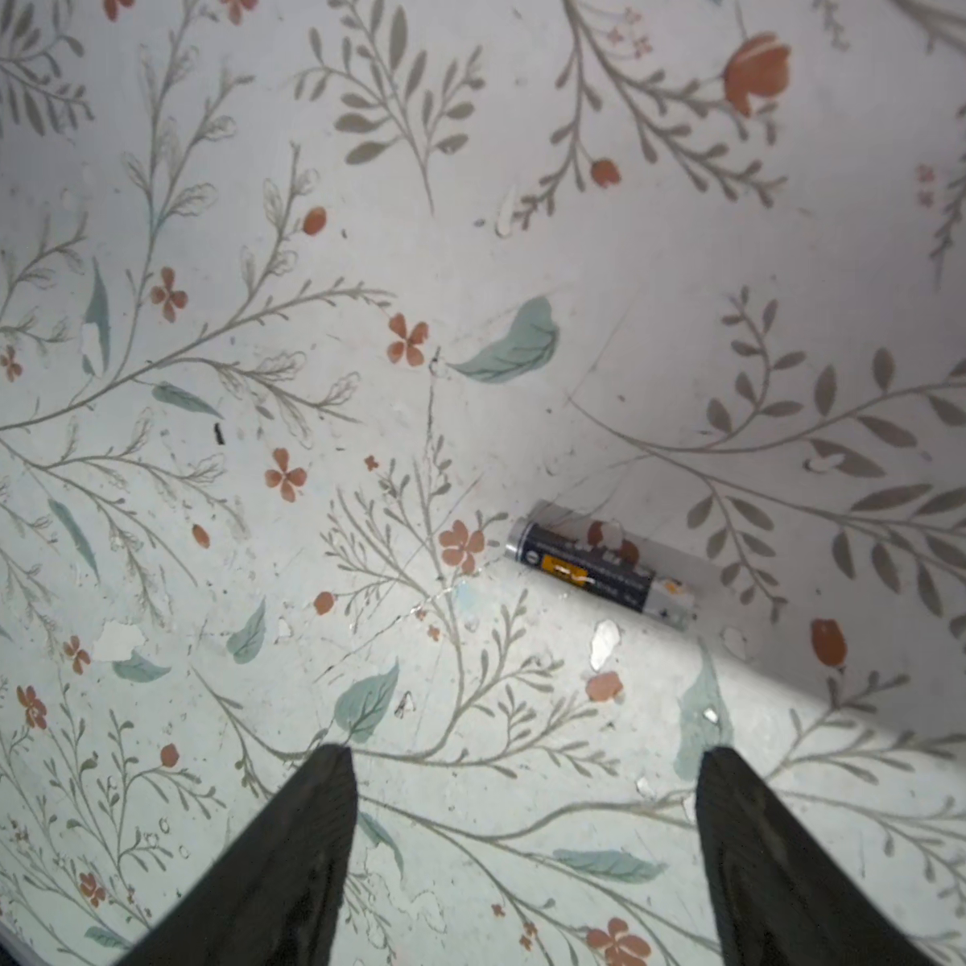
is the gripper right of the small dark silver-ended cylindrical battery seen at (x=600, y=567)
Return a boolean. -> False
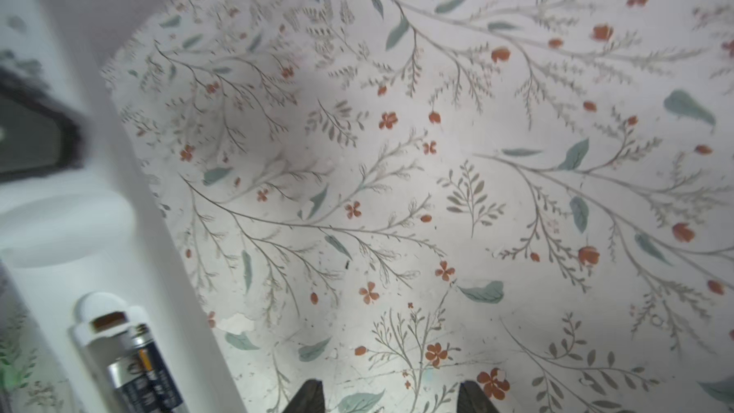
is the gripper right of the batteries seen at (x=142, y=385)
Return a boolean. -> True
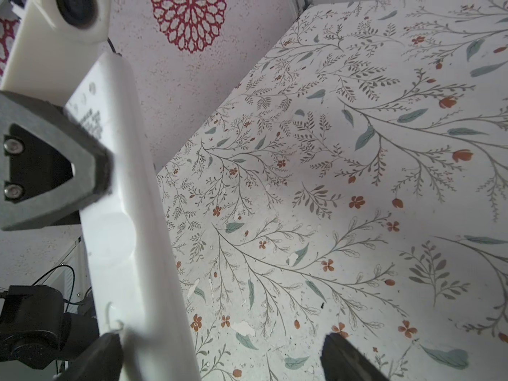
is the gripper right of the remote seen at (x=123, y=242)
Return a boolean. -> True
